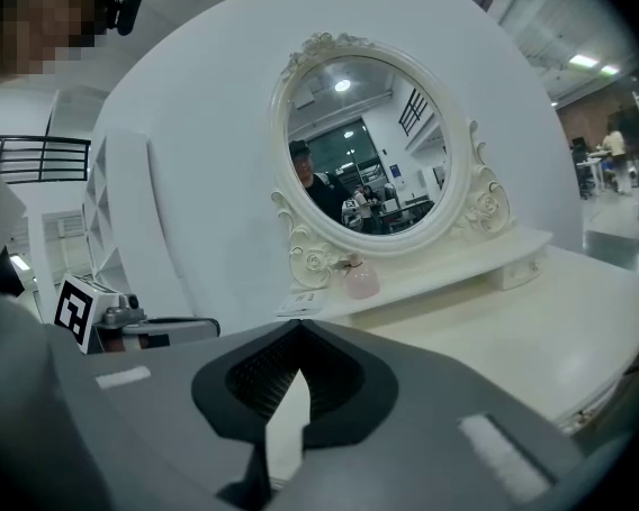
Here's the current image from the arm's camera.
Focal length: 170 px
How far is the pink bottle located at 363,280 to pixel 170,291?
Approx. 87.6 centimetres.

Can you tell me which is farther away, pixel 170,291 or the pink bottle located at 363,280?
Pixel 170,291.

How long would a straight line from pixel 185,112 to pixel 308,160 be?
Approx. 67.2 centimetres.

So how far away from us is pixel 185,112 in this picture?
Approx. 47.0 centimetres.

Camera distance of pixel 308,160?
Approx. 44.2 centimetres.

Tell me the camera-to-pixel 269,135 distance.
Approx. 42.1 centimetres.

